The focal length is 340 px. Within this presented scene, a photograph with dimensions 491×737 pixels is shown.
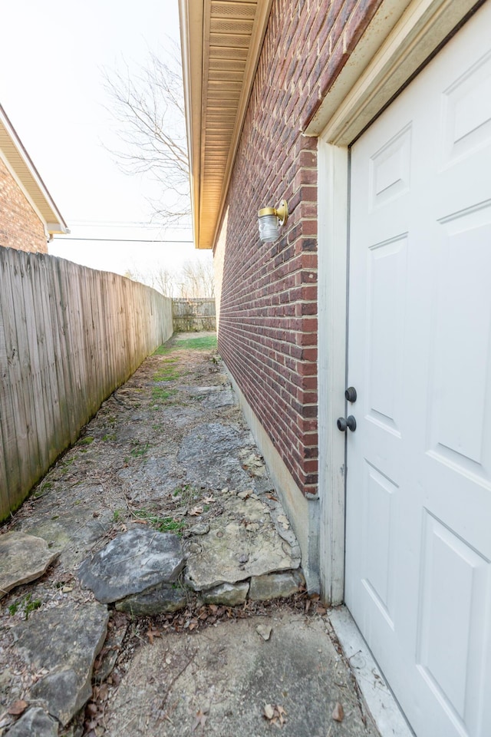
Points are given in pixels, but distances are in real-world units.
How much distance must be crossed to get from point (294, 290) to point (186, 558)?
1629mm

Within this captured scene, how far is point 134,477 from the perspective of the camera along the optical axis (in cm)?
300

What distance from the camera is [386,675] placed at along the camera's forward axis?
4.71 ft

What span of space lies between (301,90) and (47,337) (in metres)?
2.76

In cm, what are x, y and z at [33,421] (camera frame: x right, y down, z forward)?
(-173, 43, 277)

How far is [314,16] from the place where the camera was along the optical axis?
1.43 meters

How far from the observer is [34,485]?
2.75 m

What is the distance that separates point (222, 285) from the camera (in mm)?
7887

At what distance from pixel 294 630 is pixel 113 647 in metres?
0.87

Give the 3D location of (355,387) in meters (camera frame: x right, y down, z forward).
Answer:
(0.51, 0.09, 1.57)

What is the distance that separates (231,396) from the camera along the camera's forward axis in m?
5.60

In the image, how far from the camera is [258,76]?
9.11ft

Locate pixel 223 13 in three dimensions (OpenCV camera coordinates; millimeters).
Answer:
(-149, -2419, 2316)

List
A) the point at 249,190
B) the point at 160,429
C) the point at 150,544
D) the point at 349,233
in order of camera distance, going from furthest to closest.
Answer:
the point at 160,429, the point at 249,190, the point at 150,544, the point at 349,233

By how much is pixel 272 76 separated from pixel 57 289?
2.62 m

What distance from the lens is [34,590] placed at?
70.2 inches

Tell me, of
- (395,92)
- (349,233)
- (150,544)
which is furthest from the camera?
(150,544)

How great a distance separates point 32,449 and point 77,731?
196cm

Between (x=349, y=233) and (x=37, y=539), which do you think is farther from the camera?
(x=37, y=539)

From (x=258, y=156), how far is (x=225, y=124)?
1538 mm

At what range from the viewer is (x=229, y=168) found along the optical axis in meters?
5.07

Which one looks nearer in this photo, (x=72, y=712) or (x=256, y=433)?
(x=72, y=712)

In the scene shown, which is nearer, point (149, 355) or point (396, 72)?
point (396, 72)
